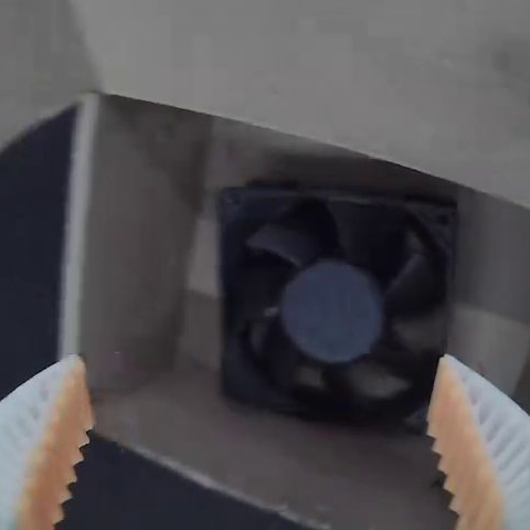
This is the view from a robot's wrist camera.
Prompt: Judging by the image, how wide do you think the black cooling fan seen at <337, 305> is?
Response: My estimate is 9.3 cm.

